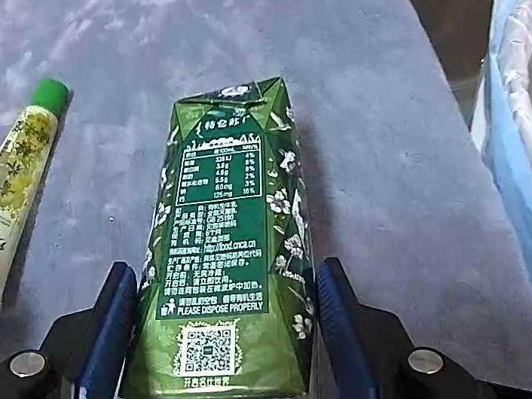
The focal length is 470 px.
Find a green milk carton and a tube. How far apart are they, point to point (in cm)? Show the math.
Green milk carton: pixel (233, 241), depth ≈ 12.2 cm
Tube: pixel (14, 181), depth ≈ 23.4 cm
Gap across the image ≈ 11.7 cm
Depth gap = 23.4 - 12.2 = 11.2 cm
Total distance = √(gap across the image² + depth gap²) = √(11.7² + 11.2²) = 16.2 cm
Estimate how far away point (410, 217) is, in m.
0.17
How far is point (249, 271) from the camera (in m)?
0.11
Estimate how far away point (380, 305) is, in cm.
15.9
